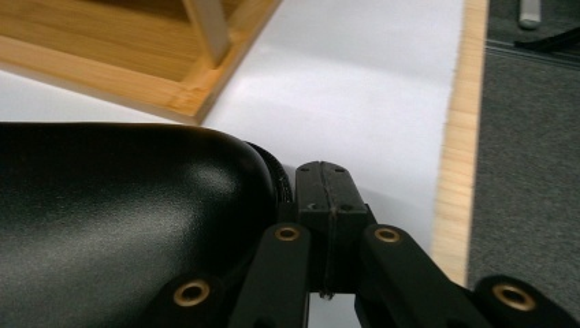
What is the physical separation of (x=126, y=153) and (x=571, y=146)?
122.5 cm

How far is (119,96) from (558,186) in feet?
3.650

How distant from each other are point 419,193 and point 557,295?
2.914 feet

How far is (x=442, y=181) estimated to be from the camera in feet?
0.529

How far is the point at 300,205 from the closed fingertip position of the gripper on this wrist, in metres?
0.034

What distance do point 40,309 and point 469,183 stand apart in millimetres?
188

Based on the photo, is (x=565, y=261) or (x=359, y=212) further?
(x=565, y=261)

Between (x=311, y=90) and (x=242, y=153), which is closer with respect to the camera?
(x=242, y=153)

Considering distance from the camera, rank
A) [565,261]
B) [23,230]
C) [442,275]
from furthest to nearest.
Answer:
1. [565,261]
2. [23,230]
3. [442,275]

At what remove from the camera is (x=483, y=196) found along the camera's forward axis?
85.1 centimetres

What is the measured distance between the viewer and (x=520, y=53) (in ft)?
3.602

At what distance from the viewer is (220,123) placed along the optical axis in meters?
0.164

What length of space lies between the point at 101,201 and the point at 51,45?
0.169 meters

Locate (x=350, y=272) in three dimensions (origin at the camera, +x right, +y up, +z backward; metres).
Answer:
(0.016, -0.029, -0.079)

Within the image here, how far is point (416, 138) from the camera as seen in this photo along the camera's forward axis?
15.4cm

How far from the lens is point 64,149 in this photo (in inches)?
3.91

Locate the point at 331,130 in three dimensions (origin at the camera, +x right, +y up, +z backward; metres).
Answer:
(0.022, 0.018, -0.158)

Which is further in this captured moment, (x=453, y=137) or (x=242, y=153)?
(x=453, y=137)

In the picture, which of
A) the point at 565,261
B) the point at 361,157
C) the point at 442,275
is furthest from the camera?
the point at 565,261

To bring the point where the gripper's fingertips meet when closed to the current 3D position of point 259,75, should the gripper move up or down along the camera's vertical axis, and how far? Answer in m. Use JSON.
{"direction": "up", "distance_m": 0.060}

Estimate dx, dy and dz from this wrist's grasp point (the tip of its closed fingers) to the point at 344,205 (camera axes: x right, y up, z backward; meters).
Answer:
(0.006, -0.005, 0.033)

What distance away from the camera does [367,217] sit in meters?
0.077

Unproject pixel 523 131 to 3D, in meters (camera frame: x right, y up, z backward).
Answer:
(0.745, 0.102, -0.940)

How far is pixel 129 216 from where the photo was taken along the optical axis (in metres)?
0.091

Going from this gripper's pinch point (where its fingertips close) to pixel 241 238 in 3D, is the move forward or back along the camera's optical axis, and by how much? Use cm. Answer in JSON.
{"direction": "back", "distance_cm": 2.7}

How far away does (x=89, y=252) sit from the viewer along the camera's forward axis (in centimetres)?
8.8

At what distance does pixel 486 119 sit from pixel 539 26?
554 mm
